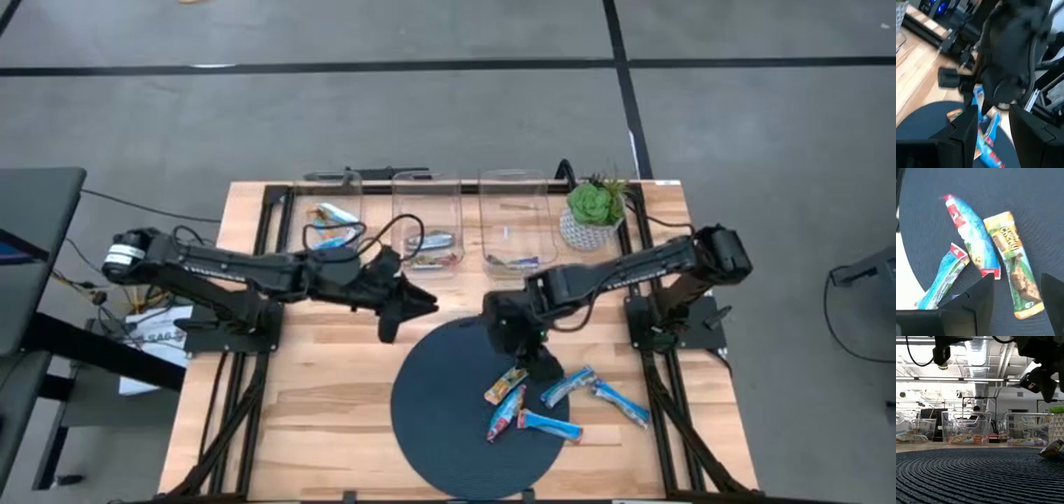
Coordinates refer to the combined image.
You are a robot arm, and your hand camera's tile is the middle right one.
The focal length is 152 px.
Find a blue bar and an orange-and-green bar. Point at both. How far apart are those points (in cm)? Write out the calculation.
Blue bar: pixel (970, 242), depth ≈ 20.8 cm
Orange-and-green bar: pixel (1016, 268), depth ≈ 19.2 cm
Offset in the image plane ≈ 7.1 cm
Depth offset = 20.8 − 19.2 = 1.6 cm
Total distance = √(offset in the image plane² + depth offset²) = √(7.1² + 1.6²) = 7.3 cm
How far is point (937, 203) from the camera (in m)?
0.245
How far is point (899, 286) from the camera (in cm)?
27.2
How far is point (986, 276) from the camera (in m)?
0.098
